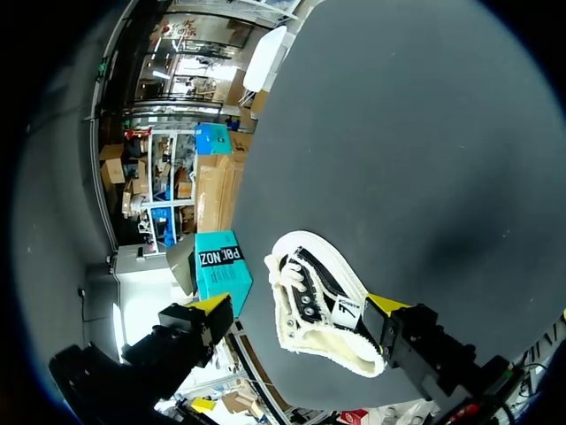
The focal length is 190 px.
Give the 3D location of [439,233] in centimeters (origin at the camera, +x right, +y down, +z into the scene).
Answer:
(14.8, 0.8, 14.7)

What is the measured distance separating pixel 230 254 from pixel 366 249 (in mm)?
473

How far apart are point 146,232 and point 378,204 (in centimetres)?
381.7

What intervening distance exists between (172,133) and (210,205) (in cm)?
185.2

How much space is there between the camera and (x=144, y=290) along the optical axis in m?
2.58

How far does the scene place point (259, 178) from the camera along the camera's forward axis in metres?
0.46

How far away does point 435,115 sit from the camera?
0.423ft

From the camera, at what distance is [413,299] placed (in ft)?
0.56

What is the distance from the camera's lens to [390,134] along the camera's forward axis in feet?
0.59

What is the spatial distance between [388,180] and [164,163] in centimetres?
289.2

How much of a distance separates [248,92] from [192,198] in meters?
1.77

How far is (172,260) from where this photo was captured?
226.7 cm

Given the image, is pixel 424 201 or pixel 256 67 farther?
pixel 256 67

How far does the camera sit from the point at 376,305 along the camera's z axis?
8.6 cm

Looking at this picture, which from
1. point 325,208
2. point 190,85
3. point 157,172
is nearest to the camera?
point 325,208

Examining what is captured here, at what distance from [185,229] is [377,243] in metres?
3.33

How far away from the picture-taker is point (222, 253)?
1.874ft

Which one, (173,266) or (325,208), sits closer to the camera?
(325,208)

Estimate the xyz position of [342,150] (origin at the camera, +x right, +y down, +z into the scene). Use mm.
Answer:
(68, -107, 243)

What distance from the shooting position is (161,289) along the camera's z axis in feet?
9.16

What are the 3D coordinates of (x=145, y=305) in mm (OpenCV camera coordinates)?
(-2792, 1479, 2393)

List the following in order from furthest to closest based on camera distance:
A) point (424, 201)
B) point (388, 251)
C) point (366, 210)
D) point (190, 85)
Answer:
point (190, 85)
point (366, 210)
point (388, 251)
point (424, 201)

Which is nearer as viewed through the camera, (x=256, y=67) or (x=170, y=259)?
(x=256, y=67)
